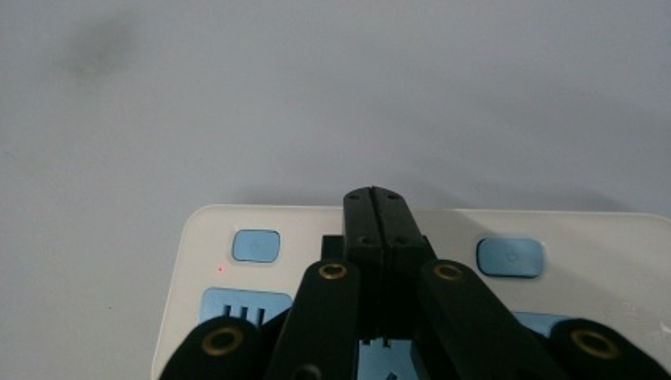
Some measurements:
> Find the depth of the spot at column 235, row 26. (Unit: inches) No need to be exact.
8
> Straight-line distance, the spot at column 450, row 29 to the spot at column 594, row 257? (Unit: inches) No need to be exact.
5
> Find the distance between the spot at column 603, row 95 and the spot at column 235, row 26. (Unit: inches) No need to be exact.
8
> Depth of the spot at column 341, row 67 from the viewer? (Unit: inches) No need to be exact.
7
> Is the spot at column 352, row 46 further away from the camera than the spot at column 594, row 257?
yes
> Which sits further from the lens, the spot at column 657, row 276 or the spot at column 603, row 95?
spot at column 603, row 95
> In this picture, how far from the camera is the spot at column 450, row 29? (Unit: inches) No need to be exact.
7
